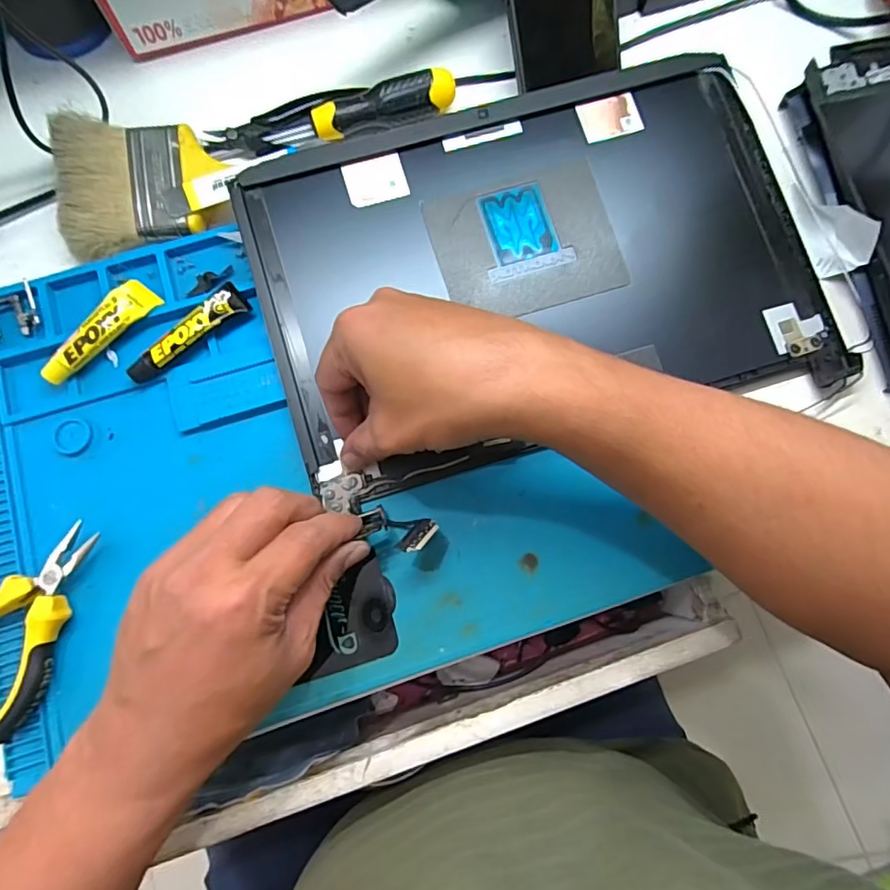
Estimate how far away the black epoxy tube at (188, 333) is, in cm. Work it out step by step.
Edge pixels: (128, 374), (243, 294)
Real size: about 9.1 cm
Size in the image = sqrt((243 - 128)^2 + (374 - 294)^2) = 140 px
Focal length: about 530 px
Distance from the camera = focal length * real size / size in the image = 530 * 9.1 / 140 = 34.5 cm
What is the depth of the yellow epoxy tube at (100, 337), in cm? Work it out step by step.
Edge pixels: (40, 374), (148, 288)
Real size: about 9.0 cm
Size in the image = sqrt((148 - 40)^2 + (374 - 288)^2) = 138 px
Distance from the camera = focal length * real size / size in the image = 530 * 9.0 / 138 = 34.6 cm
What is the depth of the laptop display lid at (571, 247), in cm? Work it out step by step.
Edge pixels: (272, 343), (791, 211)
Real size: about 36.1 cm
Size in the image = sqrt((791 - 272)^2 + (343 - 211)^2) = 536 px
Distance from the camera = focal length * real size / size in the image = 530 * 36.1 / 536 = 35.7 cm
